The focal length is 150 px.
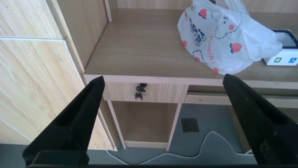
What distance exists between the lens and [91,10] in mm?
494

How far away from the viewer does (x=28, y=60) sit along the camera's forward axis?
0.425 meters

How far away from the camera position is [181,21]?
21.33 inches

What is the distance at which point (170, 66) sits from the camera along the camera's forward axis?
19.05 inches

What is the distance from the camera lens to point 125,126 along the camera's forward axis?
0.906 metres

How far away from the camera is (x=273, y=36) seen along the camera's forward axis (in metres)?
0.346

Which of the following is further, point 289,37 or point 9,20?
point 289,37

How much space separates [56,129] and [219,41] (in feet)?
1.323

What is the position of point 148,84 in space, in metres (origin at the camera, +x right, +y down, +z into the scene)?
(-0.003, -0.011, 0.492)

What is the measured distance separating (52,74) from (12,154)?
2.874ft

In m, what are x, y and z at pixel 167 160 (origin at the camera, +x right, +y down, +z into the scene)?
(0.114, 0.452, 0.959)

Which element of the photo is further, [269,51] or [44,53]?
[44,53]

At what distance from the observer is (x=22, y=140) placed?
0.861 meters

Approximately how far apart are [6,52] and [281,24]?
1.034 meters

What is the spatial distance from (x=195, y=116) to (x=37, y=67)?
1005mm

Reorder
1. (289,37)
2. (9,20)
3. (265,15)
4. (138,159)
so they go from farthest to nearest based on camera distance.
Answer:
1. (138,159)
2. (265,15)
3. (289,37)
4. (9,20)

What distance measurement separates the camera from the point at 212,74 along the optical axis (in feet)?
1.509

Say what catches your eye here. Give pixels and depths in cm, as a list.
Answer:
- bag (223, 32): 36.7 cm
